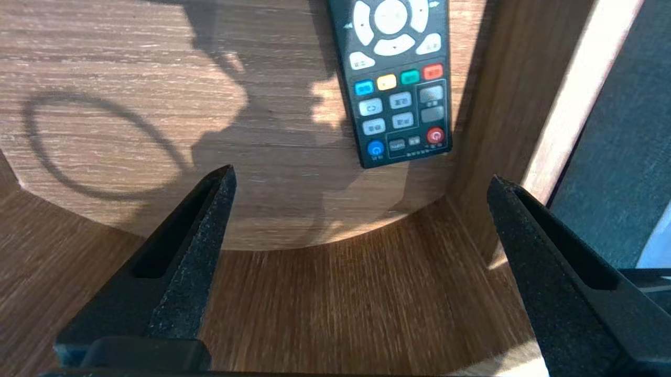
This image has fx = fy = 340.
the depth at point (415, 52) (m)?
Approximately 0.149 m.
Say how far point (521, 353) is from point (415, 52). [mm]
Approximately 129 mm.
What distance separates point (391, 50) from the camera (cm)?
Approximately 14.8 cm.
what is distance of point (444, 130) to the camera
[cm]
Approximately 17.0 cm.
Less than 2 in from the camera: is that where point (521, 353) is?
No.
